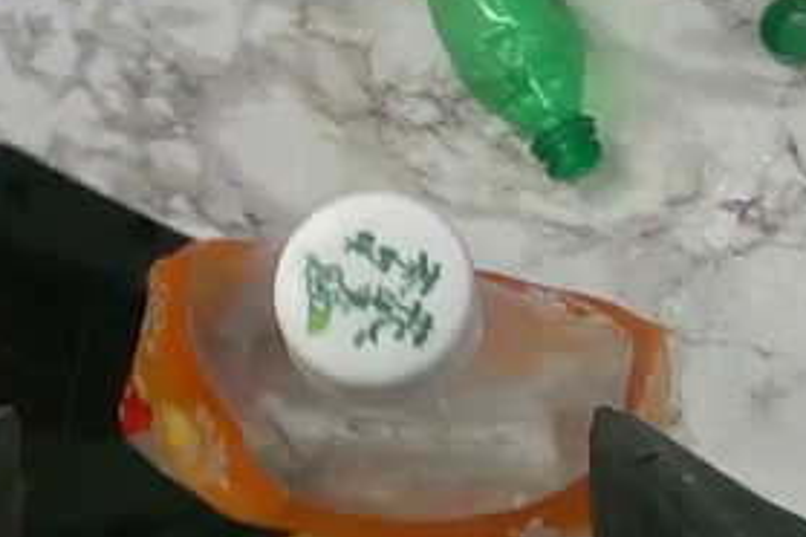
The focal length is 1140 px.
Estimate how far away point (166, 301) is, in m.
0.22
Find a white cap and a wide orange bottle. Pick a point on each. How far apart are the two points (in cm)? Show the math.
White cap: at (377, 304), depth ≈ 15.9 cm
Wide orange bottle: at (365, 396), depth ≈ 16.3 cm
Gap in the image plane ≈ 1.3 cm
Depth gap = 16.3 - 15.9 = 0.4 cm
Straight-line distance = √(gap in the image plane² + depth gap²) = √(1.3² + 0.4²) = 1.4 cm
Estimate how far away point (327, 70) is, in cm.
62.2
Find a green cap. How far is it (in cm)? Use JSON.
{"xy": [793, 24], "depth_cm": 49.2}
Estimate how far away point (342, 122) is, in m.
0.61
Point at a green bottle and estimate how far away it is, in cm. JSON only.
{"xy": [512, 36], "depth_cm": 51.0}
